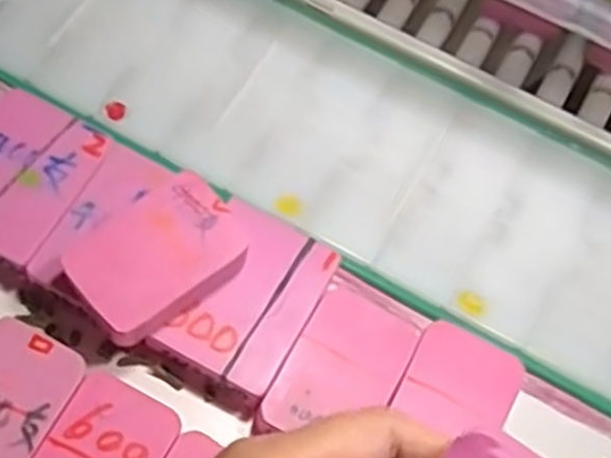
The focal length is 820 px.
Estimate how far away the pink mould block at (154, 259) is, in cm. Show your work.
Endpoints: (87, 304), (229, 207)
Actual size ≈ 7.3 cm
Size in pixels = sqrt((229 - 87)^2 + (304 - 207)^2) = 172 px
Depth = focal length * actual size / size in pixels = 820 * 7.3 / 172 = 34.8 cm
